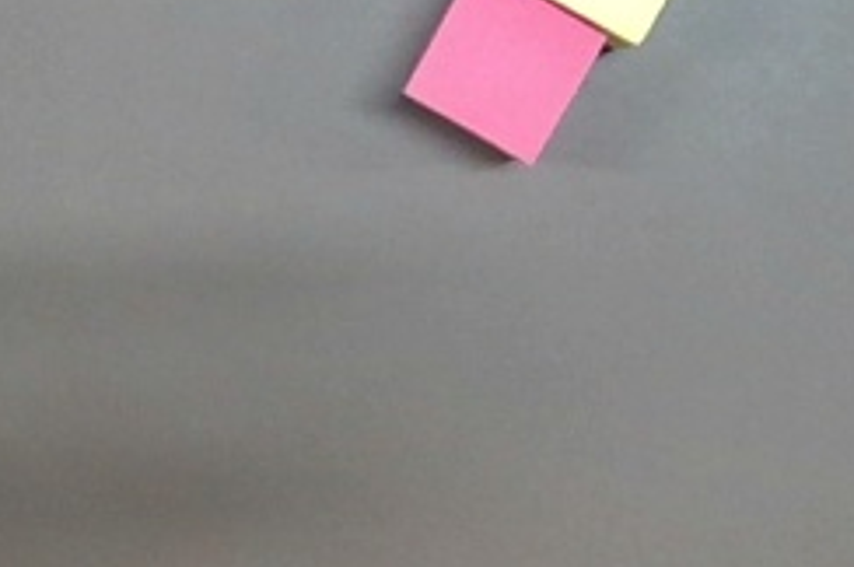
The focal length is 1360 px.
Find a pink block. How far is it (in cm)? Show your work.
Position in the image: (505, 61)
Edges: (438, 25), (569, 100)
Apparent size = √((569 - 438)² + (100 - 25)²) = 151 px
Real size ≈ 6.0 cm
Distance from the camera = focal length × real size / apparent size = 1360 × 6.0 / 151 = 54.0 cm
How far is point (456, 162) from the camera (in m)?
0.602
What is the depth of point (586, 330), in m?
0.613
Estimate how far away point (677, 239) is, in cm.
60.3
